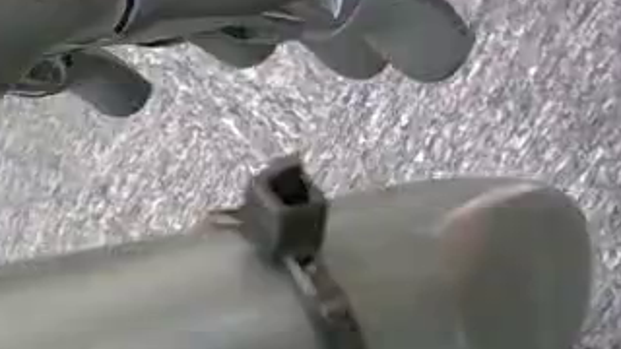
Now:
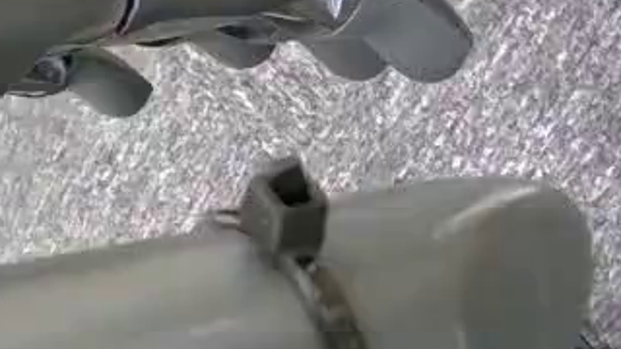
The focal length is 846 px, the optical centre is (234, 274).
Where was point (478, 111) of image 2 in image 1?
[455, 126]
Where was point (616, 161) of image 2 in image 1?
[588, 168]
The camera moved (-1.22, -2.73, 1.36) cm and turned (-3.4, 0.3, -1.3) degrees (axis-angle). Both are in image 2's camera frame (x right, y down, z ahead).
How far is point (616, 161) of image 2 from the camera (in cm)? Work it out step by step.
In image 1: (588, 168)
Lens distortion: small
With the camera's turn undone = (588, 168) rotated by (3.4, -0.3, 1.3) degrees = (589, 125)
Shift in y = 125 − 161 = -36 px
Pixels from centre = 125 − 274 = -149 px
Depth = (focal length × move down − pixels from centre × move ahead) ÷ shift = (846 × (-2.73) − (-149) × 1.36) ÷ (-36) = (-2309.58 − (-202.64)) ÷ (-36) = -2106.94 ÷ (-36) = 58.5 cm
